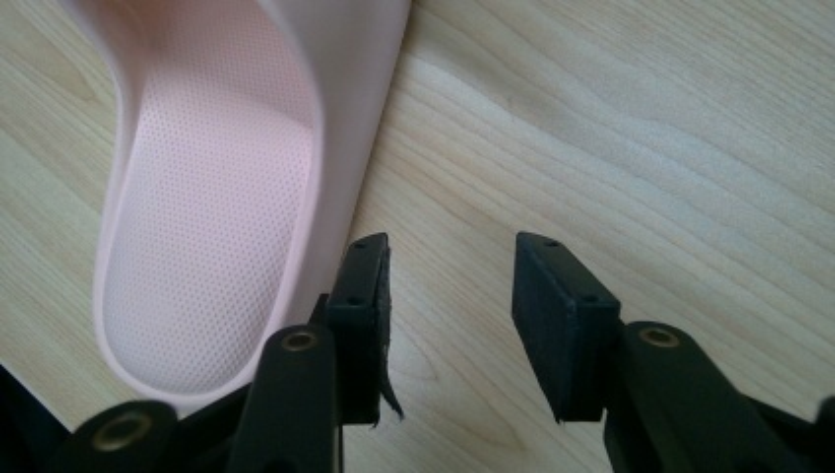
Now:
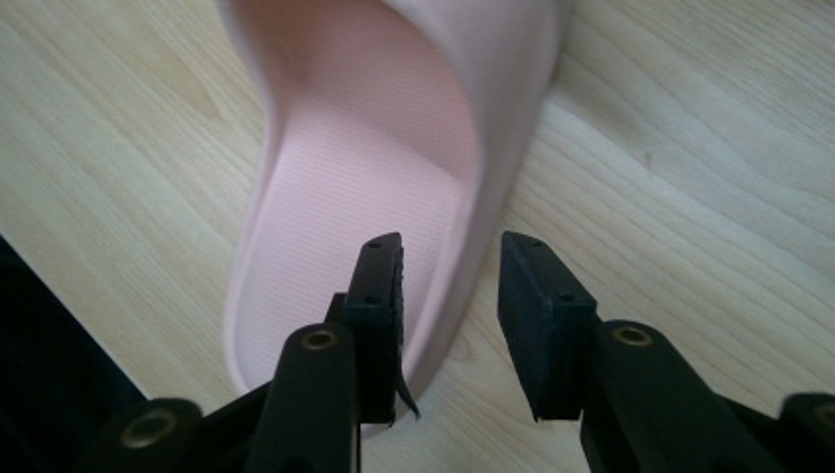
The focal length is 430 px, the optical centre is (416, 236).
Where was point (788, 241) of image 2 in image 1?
[644, 169]
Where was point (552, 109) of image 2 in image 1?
[416, 63]
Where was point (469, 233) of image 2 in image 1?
[324, 181]
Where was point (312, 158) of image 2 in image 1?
[170, 123]
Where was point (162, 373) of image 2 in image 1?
[48, 367]
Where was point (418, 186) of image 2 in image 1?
[274, 140]
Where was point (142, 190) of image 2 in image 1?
[21, 180]
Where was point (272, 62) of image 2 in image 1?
[113, 24]
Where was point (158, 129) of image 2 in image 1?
[35, 117]
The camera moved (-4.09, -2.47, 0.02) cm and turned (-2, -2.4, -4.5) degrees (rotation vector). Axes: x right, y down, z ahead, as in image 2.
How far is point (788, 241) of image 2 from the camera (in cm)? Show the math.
Same point in image 1: (644, 169)
Lens distortion: small
Corrected for the turn = (644, 169) rotated by (2, 2.4, 4.5) degrees = (674, 171)
Disparity in x = 674 - 788 = -114 px
Pixels from centre = 674 - 416 = 258 px
Depth = (focal length * move right - pixels from centre * move ahead) / disparity = (430 * (-4.09) - 258 * 0.02) / (-114) = (-1758.7 - 5.16) / (-114) = -1763.86 / (-114) = 15.5 cm
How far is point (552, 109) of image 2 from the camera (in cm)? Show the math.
Same point in image 1: (416, 63)
Lens distortion: small
Corrected for the turn = (416, 63) rotated by (2, 2.4, 4.5) degrees = (449, 46)
Disparity in x = 449 - 552 = -103 px
Pixels from centre = 449 - 416 = 33 px
Depth = (focal length * move right - pixels from centre * move ahead) / disparity = (430 * (-4.09) - 33 * 0.02) / (-103) = (-1758.7 - 0.66) / (-103) = -1759.36 / (-103) = 17.1 cm
